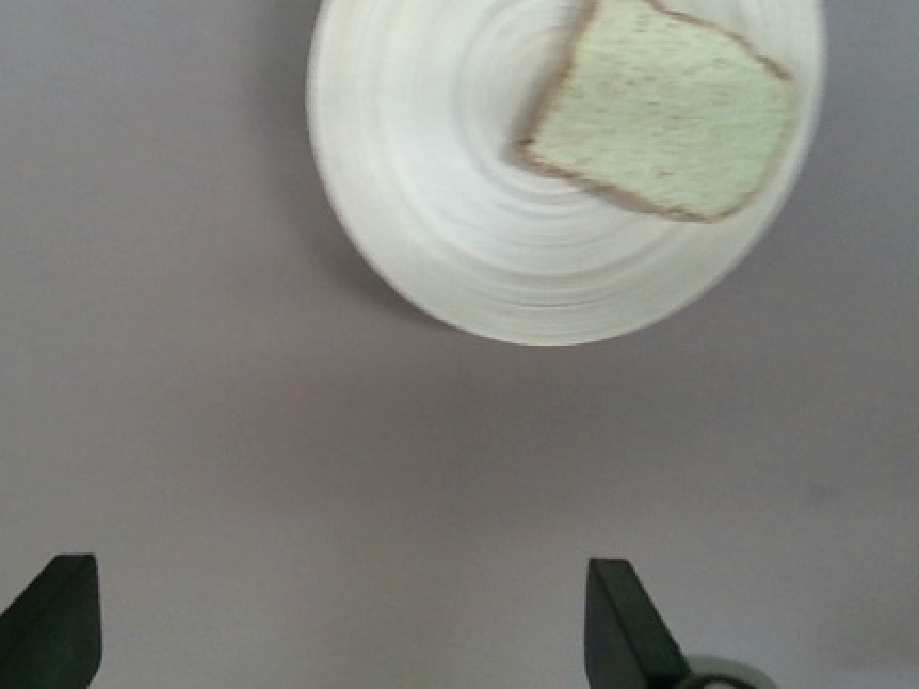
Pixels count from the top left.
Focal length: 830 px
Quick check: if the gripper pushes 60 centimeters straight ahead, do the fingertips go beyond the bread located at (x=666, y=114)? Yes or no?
Yes.
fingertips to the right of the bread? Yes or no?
No.
